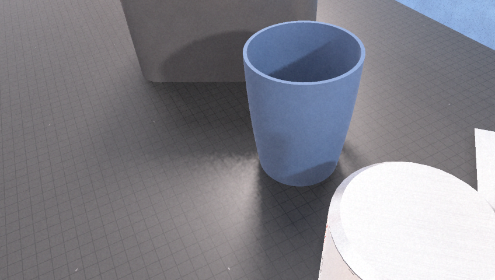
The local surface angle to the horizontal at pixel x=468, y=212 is 0 degrees.
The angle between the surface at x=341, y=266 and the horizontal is 90 degrees.
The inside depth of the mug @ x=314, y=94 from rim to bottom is 103 millimetres.
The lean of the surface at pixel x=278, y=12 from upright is 0 degrees.
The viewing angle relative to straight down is 46 degrees.
